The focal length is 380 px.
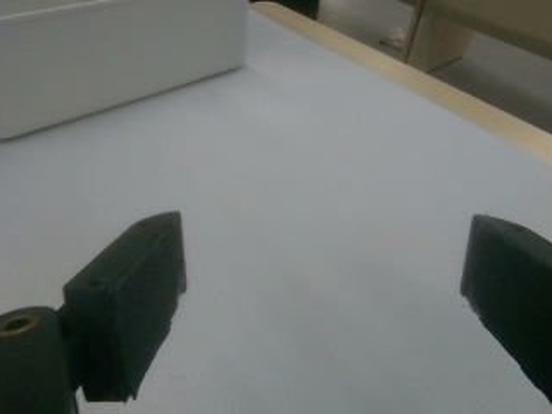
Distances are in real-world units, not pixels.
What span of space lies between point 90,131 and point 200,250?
16.8cm

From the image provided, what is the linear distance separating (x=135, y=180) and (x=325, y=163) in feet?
0.505

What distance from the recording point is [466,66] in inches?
81.13

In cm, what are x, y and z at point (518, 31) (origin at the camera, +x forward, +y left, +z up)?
(142.9, -95.4, 68.9)

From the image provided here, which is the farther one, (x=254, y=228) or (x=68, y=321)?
(x=254, y=228)

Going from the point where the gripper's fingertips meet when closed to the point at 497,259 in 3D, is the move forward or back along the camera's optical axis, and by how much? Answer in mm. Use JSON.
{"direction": "back", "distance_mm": 30}

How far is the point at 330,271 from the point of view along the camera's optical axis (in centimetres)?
24.3

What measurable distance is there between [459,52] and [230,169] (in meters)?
2.308

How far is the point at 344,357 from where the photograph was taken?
20.4 cm

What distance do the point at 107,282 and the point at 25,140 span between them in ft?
1.042

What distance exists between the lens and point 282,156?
32.3cm

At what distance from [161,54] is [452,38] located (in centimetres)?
212.2

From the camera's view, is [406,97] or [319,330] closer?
[319,330]

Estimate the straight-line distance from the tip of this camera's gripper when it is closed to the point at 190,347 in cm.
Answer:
13.0

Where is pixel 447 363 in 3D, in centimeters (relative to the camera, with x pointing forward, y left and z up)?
(20.3, -9.5, -8.6)

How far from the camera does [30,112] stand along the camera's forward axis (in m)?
0.311

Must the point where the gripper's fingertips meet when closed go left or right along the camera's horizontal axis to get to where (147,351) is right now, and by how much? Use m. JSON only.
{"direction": "left", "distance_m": 0.039}

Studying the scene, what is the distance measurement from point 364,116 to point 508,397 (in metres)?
0.264

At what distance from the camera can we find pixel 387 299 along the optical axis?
230mm

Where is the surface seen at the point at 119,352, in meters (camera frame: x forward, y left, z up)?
(0.067, 0.027, -0.026)

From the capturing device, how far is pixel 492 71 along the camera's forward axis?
6.641ft

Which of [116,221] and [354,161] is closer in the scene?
[116,221]

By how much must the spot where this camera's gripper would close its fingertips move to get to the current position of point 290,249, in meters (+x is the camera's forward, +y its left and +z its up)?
(0.143, 0.003, -0.022)

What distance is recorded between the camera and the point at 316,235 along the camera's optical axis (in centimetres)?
26.4

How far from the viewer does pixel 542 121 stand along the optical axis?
1666 millimetres

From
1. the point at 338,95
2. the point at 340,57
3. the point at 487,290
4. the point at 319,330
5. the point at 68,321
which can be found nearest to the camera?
the point at 68,321

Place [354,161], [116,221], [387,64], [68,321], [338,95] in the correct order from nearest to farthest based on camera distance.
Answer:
[68,321]
[116,221]
[354,161]
[338,95]
[387,64]
